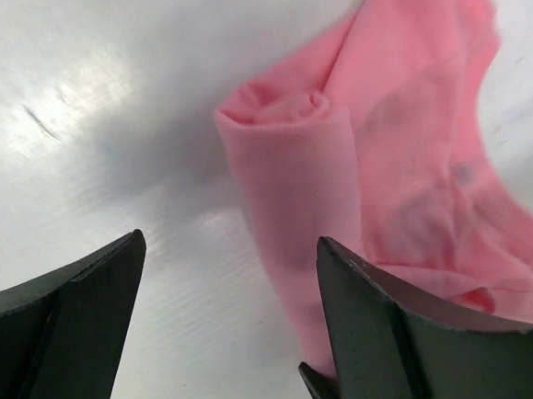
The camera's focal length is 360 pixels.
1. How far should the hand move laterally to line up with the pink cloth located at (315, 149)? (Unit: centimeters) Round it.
4 right
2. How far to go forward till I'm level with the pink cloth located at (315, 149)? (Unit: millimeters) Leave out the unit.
42
